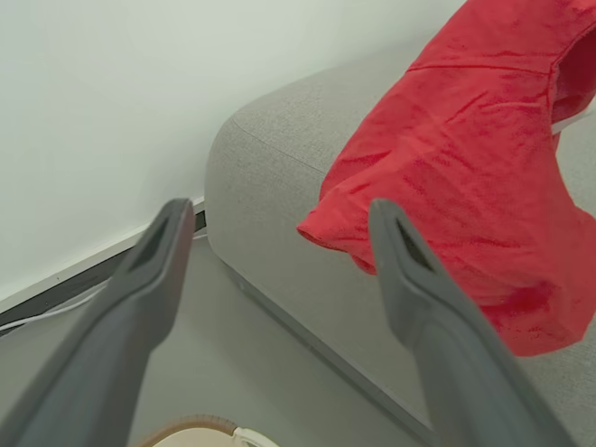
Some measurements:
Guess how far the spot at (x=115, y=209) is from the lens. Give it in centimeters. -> 65.1cm.
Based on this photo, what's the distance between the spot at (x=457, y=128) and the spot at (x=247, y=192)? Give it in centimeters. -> 33.4cm.
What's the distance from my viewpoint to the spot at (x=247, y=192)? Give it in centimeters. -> 51.5cm.
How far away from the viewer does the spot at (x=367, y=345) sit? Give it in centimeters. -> 47.3cm.
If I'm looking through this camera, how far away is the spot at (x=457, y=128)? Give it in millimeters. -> 209mm.
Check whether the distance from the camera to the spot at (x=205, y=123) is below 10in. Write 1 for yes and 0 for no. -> 0
